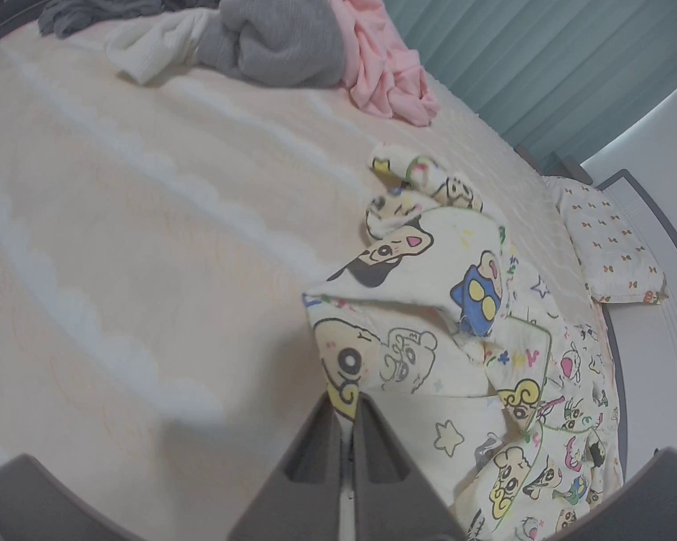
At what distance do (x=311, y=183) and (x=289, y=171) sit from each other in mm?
15

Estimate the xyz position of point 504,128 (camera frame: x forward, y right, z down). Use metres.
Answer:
(1.040, 0.972, -0.838)

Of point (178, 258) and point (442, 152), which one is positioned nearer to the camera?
point (178, 258)

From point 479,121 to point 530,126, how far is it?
70.6 cm

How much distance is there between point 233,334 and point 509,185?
1.809 ft

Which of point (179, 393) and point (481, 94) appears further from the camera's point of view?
point (481, 94)

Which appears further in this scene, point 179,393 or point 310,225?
point 310,225

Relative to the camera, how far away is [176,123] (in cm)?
11.1

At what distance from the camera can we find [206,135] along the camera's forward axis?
4.62 inches

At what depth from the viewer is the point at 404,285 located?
8.6 cm

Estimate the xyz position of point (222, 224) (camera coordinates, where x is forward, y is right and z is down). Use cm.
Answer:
(10.0, -5.4, -2.1)

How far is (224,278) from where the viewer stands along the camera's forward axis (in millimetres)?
90

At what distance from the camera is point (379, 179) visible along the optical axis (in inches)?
6.69

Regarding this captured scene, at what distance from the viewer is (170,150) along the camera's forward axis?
10.2 centimetres

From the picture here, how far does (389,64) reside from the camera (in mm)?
216

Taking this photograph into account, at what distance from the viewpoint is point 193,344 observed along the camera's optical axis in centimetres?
7.4

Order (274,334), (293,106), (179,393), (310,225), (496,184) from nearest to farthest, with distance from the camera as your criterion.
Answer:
(179,393) → (274,334) → (310,225) → (293,106) → (496,184)

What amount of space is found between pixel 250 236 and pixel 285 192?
36 millimetres

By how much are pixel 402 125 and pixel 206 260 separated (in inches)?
11.10

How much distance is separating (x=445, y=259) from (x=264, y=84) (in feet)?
0.68

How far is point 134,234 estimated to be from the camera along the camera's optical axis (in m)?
0.08

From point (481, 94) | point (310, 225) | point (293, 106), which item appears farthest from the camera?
point (481, 94)

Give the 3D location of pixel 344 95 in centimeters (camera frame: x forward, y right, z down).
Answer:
(22.0, 0.6, -19.5)
